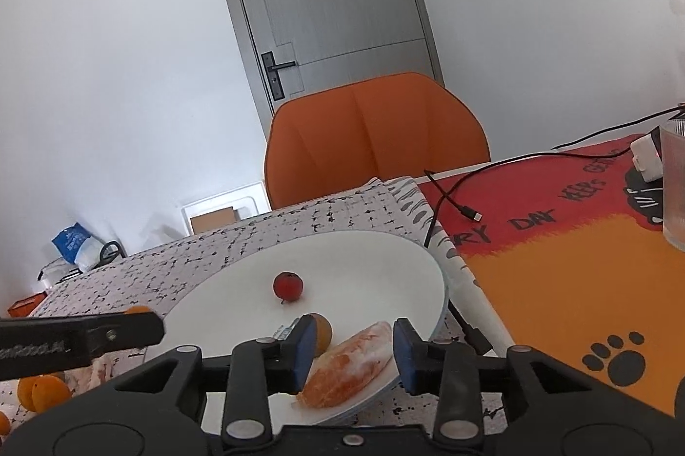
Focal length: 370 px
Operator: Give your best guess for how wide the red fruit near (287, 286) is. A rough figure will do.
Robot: about 24 millimeters
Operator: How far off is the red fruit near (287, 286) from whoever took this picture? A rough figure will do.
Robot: about 282 millimeters
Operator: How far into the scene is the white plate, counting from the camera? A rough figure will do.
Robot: about 277 millimeters
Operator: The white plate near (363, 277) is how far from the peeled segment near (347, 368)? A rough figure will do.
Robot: about 101 millimeters
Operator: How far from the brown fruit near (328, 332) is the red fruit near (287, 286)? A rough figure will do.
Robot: about 71 millimeters
